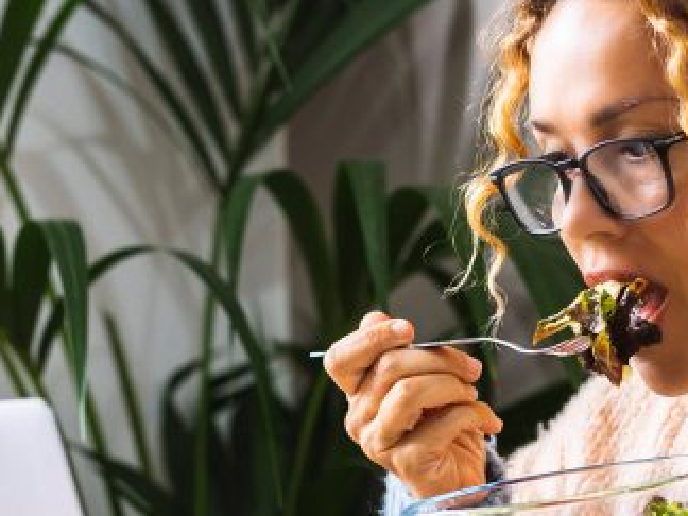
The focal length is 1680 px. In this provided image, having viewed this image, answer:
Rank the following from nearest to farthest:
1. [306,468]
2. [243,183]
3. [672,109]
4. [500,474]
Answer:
[672,109], [500,474], [243,183], [306,468]

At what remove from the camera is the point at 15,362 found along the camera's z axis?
2.51m

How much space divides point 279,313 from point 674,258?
155 centimetres

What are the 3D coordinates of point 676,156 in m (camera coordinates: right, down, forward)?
(0.23, -0.07, 1.14)

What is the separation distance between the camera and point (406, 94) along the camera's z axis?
2.64 meters

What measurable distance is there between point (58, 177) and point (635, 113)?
1519 mm

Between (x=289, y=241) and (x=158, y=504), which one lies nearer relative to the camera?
(x=158, y=504)

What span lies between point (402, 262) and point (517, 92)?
906 millimetres

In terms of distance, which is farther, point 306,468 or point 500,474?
point 306,468

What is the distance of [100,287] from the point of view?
2588 mm

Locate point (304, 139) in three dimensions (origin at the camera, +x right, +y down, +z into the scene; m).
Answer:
(-0.06, -0.20, 2.79)

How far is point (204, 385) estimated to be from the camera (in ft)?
7.49

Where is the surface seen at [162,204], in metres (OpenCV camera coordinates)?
(-0.28, -0.08, 2.65)

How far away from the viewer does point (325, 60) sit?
7.65 ft

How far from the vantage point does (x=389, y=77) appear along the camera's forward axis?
2664 mm

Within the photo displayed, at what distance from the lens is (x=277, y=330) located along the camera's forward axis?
2663 mm

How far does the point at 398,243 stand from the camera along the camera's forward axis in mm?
2206

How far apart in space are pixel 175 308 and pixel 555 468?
127 cm

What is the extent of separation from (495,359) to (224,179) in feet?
1.72

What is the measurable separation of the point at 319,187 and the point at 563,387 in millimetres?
704

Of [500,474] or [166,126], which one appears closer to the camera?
[500,474]

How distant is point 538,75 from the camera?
4.04 ft

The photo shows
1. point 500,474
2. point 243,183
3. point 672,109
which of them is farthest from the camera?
point 243,183
